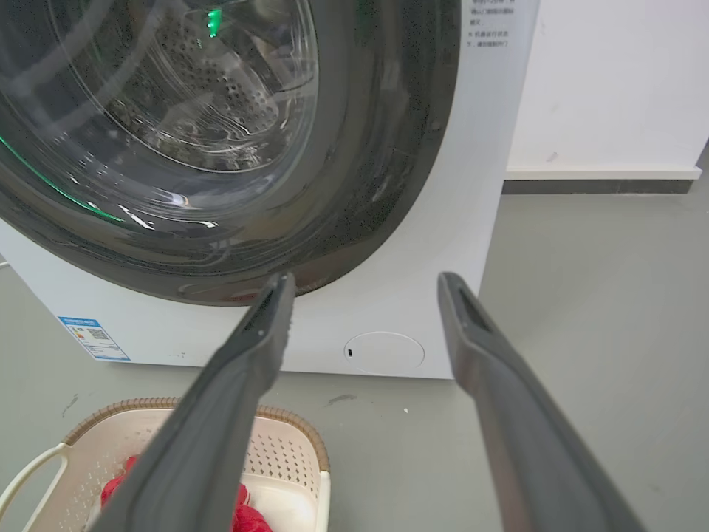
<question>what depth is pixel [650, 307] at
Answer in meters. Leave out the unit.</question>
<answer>0.621</answer>
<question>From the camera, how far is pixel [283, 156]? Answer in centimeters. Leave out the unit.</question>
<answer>34.3</answer>
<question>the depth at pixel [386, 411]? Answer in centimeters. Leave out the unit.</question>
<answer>53.9</answer>
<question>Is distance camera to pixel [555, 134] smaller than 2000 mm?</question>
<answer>yes</answer>
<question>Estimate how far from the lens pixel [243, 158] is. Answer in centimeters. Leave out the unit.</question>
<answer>38.5</answer>
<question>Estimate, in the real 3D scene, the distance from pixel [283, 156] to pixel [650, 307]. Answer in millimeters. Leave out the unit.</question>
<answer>672</answer>
